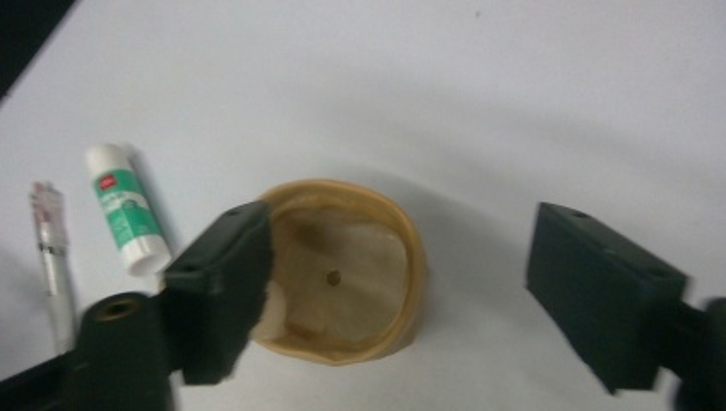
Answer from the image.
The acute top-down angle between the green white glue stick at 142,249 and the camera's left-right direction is 58 degrees.
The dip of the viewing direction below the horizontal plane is 68 degrees.
